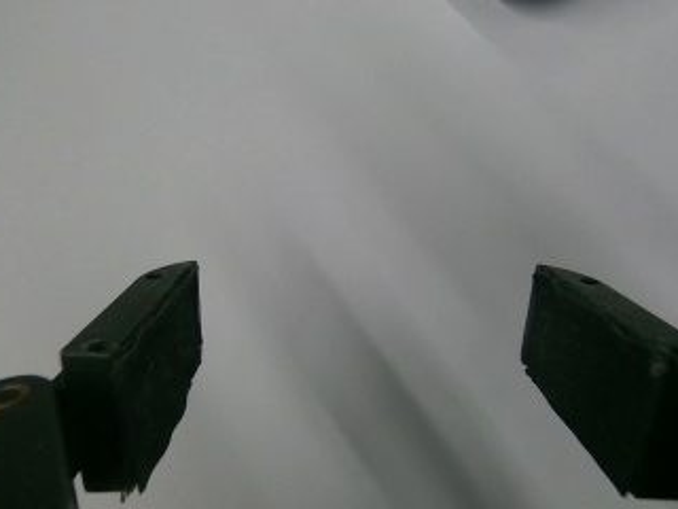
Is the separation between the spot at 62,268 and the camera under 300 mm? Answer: Yes.
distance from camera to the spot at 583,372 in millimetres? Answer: 80 mm.
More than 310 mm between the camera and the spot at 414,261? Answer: No.
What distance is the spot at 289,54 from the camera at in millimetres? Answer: 180 mm.
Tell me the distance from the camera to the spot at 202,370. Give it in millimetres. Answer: 149 mm.
